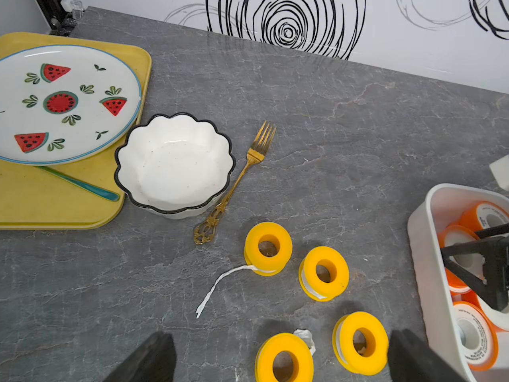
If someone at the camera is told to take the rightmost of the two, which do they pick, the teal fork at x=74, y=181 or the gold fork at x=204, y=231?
The gold fork.
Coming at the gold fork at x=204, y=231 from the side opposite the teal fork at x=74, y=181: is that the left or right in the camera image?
Right.
